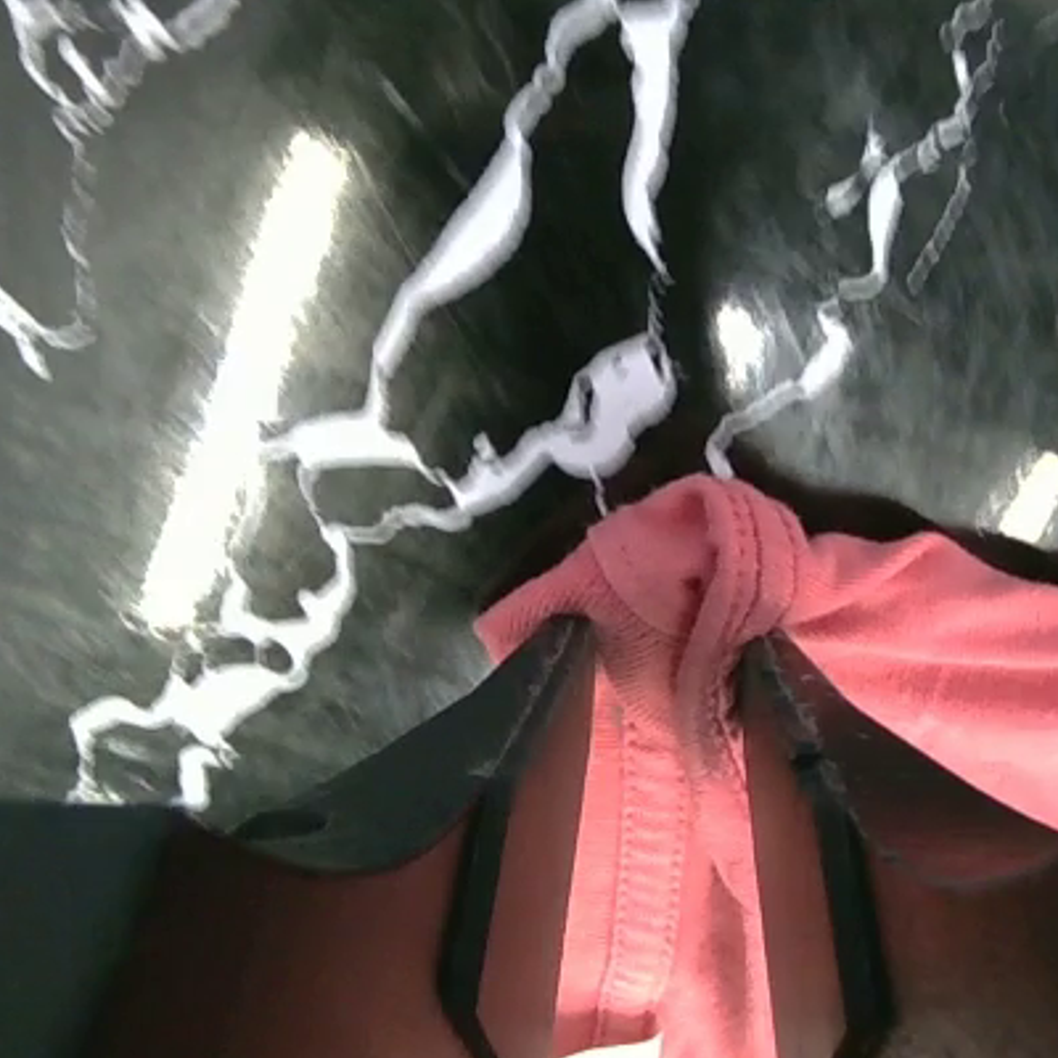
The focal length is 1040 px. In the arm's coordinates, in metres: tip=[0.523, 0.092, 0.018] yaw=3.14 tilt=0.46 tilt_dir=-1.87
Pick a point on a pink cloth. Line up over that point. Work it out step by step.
Pink cloth: pixel (990, 667)
Where the gripper would land: (660, 637)
Offset right in the image ≈ 0.048 m
Offset up in the image ≈ -0.005 m
Image right, in the arm's axes = (cos(yaw), sin(yaw)) = (cos(3.14), sin(3.14)) = (-1.000, 0.002)
Image up, in the arm's axes = (-sin(yaw), cos(yaw)) = (-0.002, -1.000)
Move = offset right · image right + offset up · image up = 0.048 · (-1.000, 0.002) + (-0.005) · (-0.002, -1.000) = (-0.048, 0.005) m
New position = tip + move = (0.523, 0.092) + (-0.048, 0.005) = (0.475, 0.097) m
Distance to move = √((-0.048)² + 0.005²) = 0.048 m
Already lined up (within 0.02 m)? 0.048 ≥ 0.02, so no
